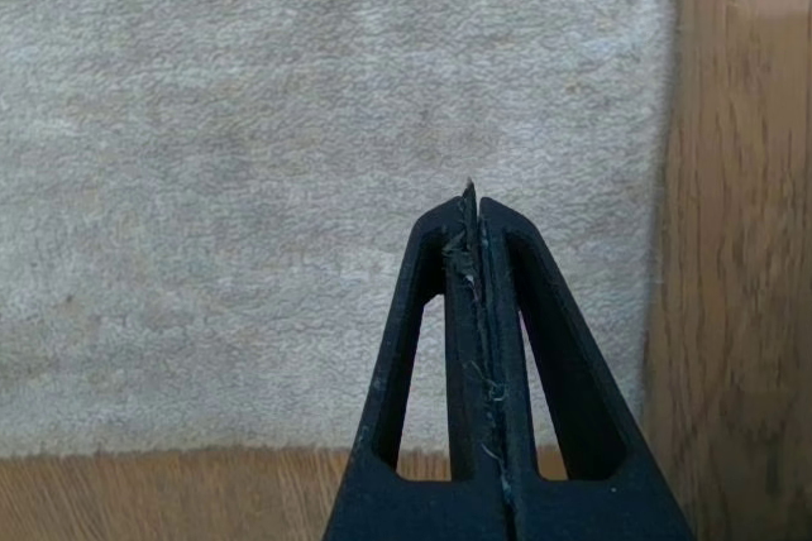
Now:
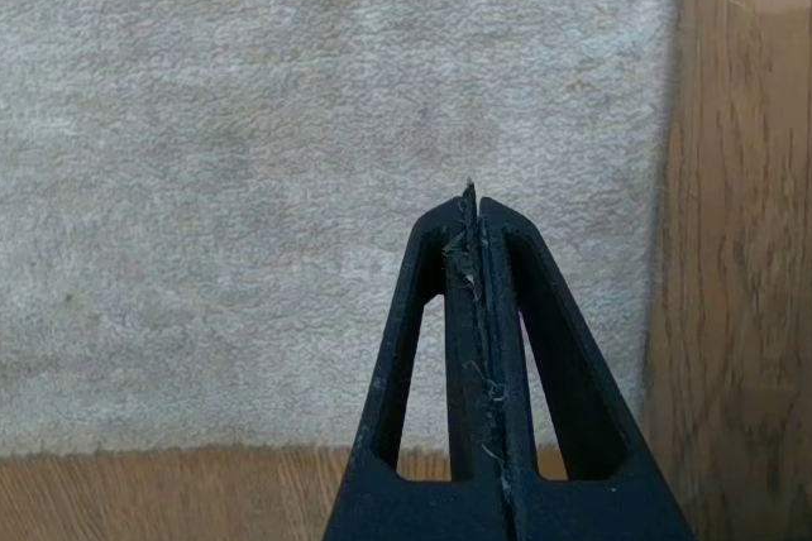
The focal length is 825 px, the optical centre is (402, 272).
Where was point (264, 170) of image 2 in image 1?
[265, 171]
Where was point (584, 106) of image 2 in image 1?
[584, 108]
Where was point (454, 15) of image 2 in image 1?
[455, 18]
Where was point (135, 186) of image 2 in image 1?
[137, 187]
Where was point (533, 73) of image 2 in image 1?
[533, 75]
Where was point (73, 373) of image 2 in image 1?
[74, 374]
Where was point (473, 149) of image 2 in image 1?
[474, 151]
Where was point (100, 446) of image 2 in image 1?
[100, 447]
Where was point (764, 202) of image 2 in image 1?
[763, 204]
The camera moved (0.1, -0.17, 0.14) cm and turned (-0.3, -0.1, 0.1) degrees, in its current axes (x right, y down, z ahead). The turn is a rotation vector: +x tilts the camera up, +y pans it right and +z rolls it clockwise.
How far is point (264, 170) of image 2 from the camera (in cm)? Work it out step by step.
In image 1: (265, 171)
Lens distortion: small
Without the rotation = (265, 171) rotated by (0.3, 0.1, -0.1) degrees = (266, 167)
Disparity in y = 167 − 170 = -3 px, too small to triangulate
Depth by eye ≈ 45.3 cm
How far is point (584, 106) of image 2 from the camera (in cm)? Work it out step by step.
In image 1: (584, 108)
Lens distortion: small
Without the rotation = (584, 108) rotated by (0.3, 0.1, -0.1) degrees = (585, 103)
Disparity in y = 103 − 106 = -3 px, too small to triangulate
Depth by eye ≈ 43.1 cm
